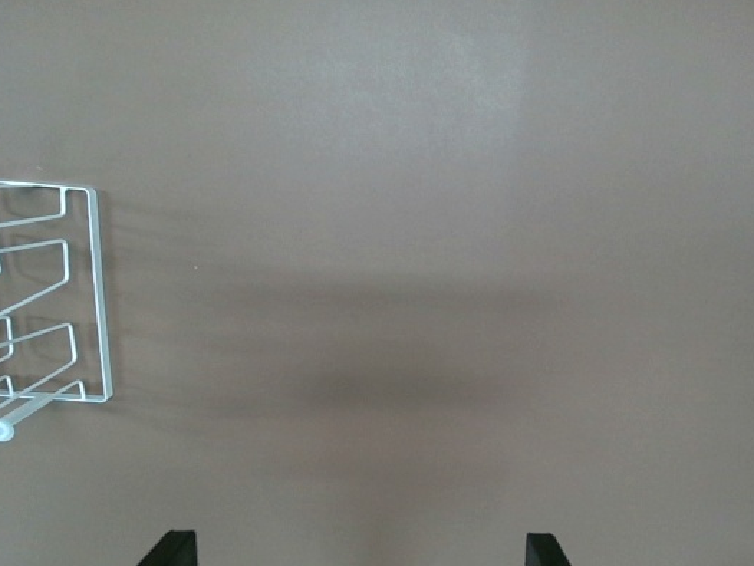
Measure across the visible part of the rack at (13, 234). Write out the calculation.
Actual span ~ 24.3 cm
Edges: (24, 183), (24, 420)
Span in the image = 420 - 183 = 237 px
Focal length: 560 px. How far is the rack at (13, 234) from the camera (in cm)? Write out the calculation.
Depth = focal length * actual span / span in the image = 560 * 24.3 / 237 = 57.4 cm
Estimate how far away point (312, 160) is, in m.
0.538
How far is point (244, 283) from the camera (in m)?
0.573
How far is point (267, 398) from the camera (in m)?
0.610
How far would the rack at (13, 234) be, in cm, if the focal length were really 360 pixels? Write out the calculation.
Depth = focal length * actual span / span in the image = 360 * 24.3 / 237 = 36.9 cm
